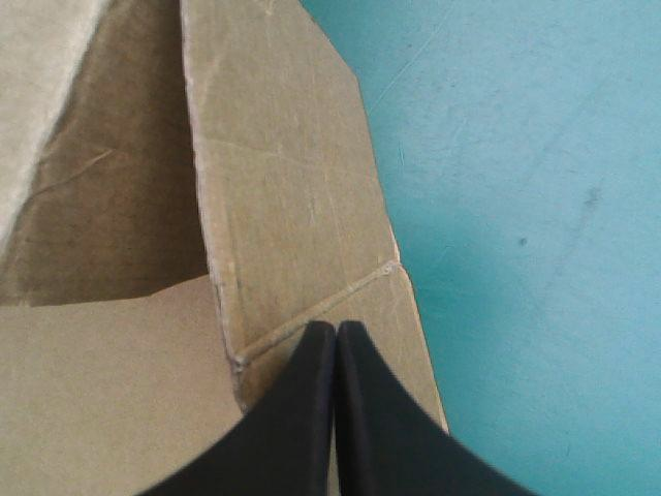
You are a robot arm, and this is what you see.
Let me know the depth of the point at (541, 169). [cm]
Its depth is about 25 centimeters.
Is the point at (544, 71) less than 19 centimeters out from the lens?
no
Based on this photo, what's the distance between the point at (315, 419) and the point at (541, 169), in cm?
Roughly 21 centimeters.
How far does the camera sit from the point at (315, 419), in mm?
Roughly 79 millimeters from the viewpoint.
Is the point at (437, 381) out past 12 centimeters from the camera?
yes
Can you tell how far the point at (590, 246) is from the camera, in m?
Maybe 0.25 meters.
